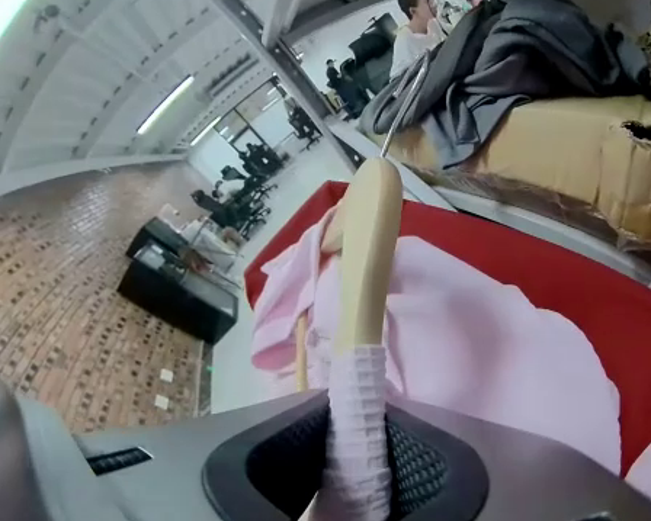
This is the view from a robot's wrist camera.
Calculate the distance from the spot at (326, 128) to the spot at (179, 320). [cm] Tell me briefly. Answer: Straight line: 240 cm.
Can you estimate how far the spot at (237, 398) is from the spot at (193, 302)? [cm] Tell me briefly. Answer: Estimated: 103 cm.
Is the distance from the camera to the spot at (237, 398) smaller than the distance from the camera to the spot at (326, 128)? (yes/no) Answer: No.
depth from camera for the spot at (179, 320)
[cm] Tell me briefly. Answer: It's about 208 cm away.
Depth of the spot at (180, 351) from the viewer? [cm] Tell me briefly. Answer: I'd say 192 cm.
